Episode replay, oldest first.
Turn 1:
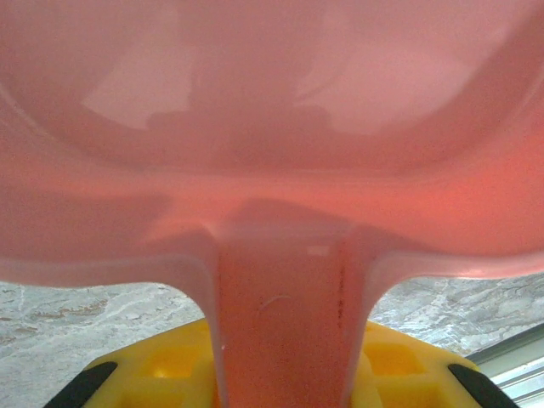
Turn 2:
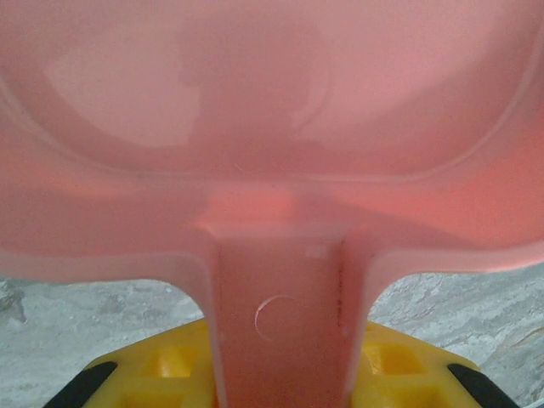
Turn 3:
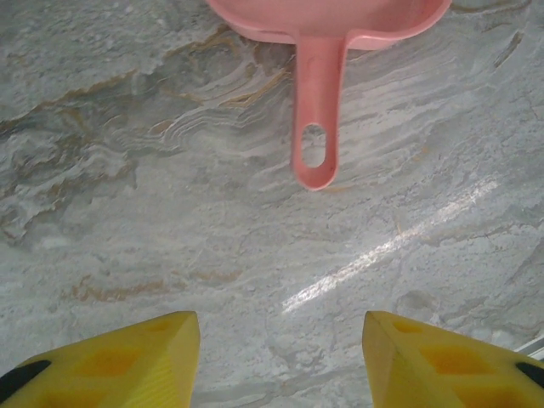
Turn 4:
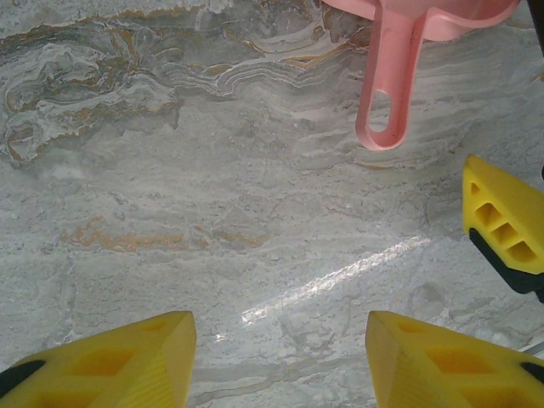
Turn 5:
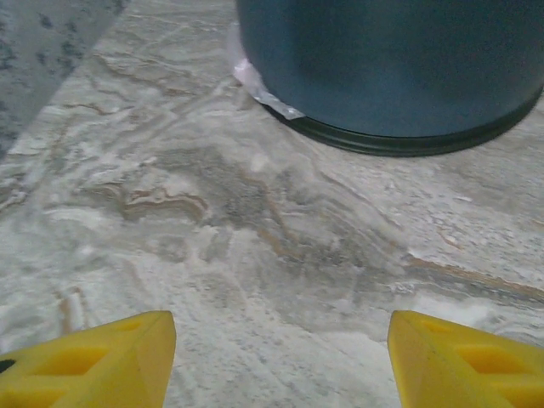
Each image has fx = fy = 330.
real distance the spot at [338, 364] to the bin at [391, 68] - 0.143 m
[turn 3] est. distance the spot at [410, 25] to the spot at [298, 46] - 0.071 m
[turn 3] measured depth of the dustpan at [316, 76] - 0.178 m
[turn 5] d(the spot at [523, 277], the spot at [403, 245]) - 0.059 m
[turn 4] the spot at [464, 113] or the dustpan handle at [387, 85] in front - the dustpan handle at [387, 85]
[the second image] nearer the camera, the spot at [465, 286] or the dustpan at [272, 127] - the dustpan at [272, 127]
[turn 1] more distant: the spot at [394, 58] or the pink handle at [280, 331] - the spot at [394, 58]
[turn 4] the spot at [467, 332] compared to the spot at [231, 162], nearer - the spot at [231, 162]
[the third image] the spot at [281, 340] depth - 0.239 m
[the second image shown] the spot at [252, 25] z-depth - 0.070 m
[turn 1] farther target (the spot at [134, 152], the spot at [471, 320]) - the spot at [471, 320]
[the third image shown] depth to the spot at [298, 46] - 0.169 m
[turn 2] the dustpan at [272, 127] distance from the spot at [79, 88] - 0.044 m
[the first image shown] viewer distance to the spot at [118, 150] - 0.093 m
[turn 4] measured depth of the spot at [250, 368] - 0.228 m
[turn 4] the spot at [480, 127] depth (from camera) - 0.226 m
